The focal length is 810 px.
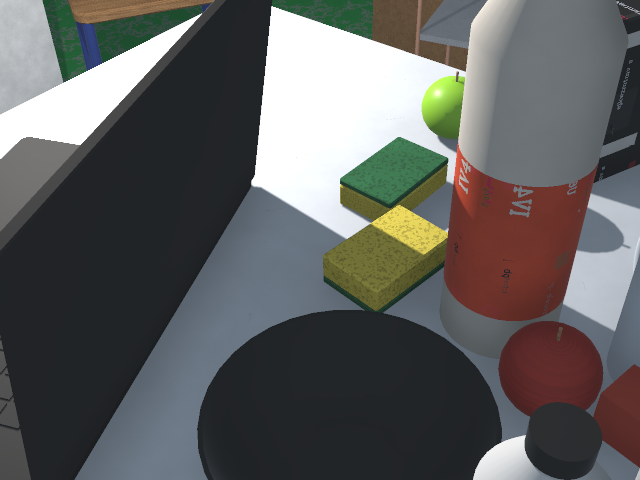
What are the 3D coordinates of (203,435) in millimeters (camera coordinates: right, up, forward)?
(-69, -116, 478)

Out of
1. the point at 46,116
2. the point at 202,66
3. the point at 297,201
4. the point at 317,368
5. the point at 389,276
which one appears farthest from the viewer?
the point at 46,116

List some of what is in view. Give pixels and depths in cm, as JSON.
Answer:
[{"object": "sponge", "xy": [386, 259], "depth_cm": 62.0}]

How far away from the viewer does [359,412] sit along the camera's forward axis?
0.542m

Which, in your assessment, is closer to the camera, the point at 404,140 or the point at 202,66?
the point at 202,66

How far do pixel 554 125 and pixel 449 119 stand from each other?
0.313 metres

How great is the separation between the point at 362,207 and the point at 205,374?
8.36 inches

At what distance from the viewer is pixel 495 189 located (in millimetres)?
490

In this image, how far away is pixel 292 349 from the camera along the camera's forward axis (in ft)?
1.802

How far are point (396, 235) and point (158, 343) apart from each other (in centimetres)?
20.2

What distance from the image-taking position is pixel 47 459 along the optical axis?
0.456 metres

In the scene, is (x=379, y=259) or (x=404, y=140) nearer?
(x=379, y=259)

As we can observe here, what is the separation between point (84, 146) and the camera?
15.52 inches

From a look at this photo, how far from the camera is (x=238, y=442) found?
1.664ft

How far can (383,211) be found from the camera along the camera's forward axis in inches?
26.93

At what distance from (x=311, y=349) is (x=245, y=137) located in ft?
0.672

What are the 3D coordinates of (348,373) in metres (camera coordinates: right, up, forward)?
(0.020, -0.092, 0.554)

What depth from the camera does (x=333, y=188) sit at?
73.9cm
